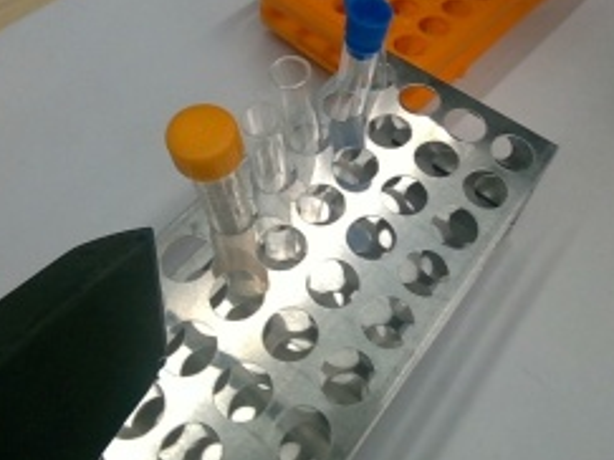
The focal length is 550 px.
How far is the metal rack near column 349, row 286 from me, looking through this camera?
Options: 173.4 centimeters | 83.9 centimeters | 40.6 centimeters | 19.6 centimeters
19.6 centimeters

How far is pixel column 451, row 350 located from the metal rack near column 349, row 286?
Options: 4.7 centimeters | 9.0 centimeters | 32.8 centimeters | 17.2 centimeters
9.0 centimeters

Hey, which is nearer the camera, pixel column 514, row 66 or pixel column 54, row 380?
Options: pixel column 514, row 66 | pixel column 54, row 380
pixel column 54, row 380

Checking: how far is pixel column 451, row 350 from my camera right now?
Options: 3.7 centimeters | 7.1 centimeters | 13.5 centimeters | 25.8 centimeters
25.8 centimeters

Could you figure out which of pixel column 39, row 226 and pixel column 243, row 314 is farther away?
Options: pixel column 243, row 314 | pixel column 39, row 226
pixel column 39, row 226

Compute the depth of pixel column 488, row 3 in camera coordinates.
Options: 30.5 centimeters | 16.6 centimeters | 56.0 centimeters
30.5 centimeters

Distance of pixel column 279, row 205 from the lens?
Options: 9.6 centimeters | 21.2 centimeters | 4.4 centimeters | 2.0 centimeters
21.2 centimeters

